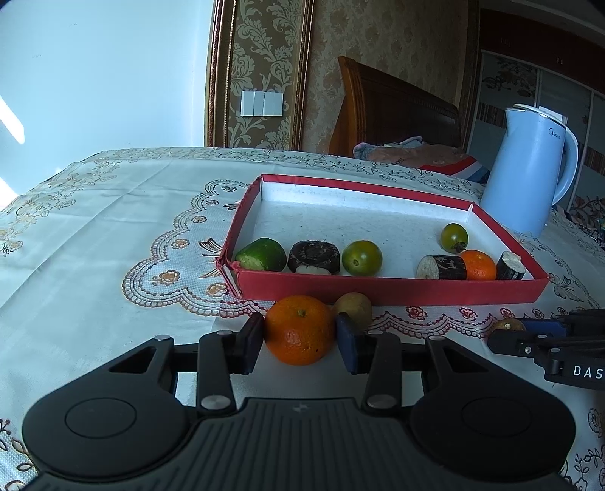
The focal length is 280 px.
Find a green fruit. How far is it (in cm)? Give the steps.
Pixel: (362, 256)
Edge pixels: (342, 258), (382, 258)
Size in pixels = 382 - 342 = 40 px
Physical size ≈ 3.4 cm
Depth = focal length × physical size / size in pixels = 280 × 3.4 / 40 = 23.8 cm
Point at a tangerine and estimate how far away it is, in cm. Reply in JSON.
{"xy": [299, 324], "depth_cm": 13.8}
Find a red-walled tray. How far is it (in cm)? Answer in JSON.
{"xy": [282, 208], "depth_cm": 33.9}
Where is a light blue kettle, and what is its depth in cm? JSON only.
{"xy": [524, 184], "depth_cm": 37.2}
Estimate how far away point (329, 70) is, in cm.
106.9
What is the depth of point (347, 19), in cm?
97.9
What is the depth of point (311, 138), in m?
1.18
